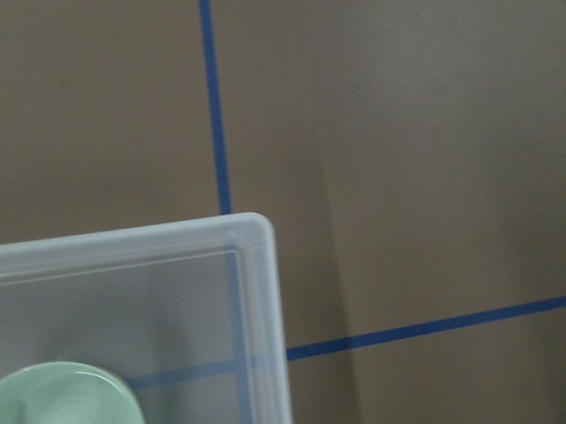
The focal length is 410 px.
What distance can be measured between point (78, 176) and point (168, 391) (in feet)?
0.623

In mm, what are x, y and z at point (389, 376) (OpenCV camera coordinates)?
(91, 140, 353)

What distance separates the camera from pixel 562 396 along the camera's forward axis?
37.5 cm

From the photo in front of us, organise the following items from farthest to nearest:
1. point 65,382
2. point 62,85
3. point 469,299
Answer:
point 469,299 → point 62,85 → point 65,382

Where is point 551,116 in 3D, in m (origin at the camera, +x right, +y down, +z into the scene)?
(0.275, -0.101, 0.421)

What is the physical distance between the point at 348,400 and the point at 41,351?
0.249 metres

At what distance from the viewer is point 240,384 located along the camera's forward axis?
0.334 meters

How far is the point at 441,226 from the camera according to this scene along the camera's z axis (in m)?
0.383

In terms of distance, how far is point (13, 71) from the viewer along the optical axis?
0.345 metres

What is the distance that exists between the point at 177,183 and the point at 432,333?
0.259 metres

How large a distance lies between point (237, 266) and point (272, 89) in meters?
0.164

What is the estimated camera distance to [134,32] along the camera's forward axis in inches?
14.45

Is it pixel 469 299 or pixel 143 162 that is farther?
pixel 469 299

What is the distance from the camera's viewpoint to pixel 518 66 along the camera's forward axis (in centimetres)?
42.4

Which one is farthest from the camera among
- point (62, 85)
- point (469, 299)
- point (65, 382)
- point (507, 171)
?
point (507, 171)

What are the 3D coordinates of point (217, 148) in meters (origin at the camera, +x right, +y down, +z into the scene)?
(-0.058, -0.058, 0.362)

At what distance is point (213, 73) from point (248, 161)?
0.087 m

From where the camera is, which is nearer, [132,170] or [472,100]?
[132,170]

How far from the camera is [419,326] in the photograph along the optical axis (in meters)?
0.365

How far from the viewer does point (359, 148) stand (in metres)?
0.382

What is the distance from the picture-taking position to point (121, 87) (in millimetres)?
357

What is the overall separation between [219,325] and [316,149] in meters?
0.176

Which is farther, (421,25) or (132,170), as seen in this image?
(421,25)
